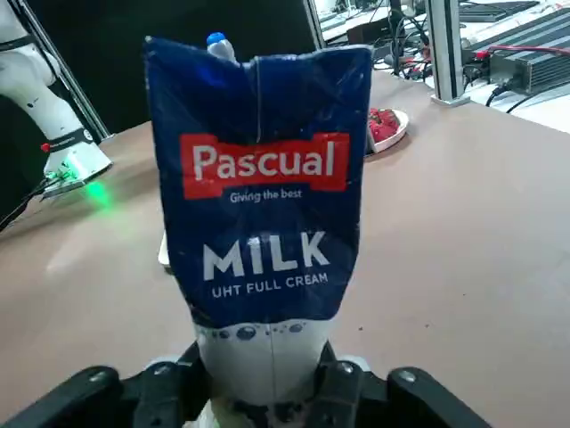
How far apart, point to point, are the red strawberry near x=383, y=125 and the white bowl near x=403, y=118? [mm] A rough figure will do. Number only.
51
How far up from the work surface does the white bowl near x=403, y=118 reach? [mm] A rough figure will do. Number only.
21
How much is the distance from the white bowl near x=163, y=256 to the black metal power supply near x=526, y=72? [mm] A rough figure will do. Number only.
664
